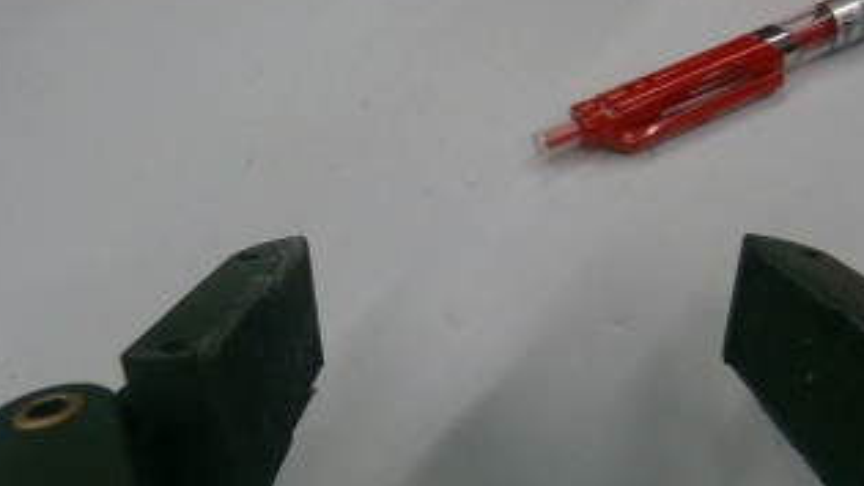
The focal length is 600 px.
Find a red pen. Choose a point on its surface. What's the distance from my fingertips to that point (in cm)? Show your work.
Where the fingertips would meet: pixel (520, 288), depth: about 10.8 cm
Red pen: pixel (747, 67), depth: about 14.0 cm
Forward = object depth - fingertip depth = 14.0 - 10.8 = 3.2 cm
Right of the fingertips: about 5.5 cm
Down from the fingertips: about -5.4 cm
Total distance = sqrt(forward^2 + right^2 + down^2) = sqrt(3.2^2 + 5.5^2 + (-5.4)^2) = 8.3 cm
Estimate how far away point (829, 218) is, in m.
0.12
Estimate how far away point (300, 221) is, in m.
0.16
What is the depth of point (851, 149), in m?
0.13
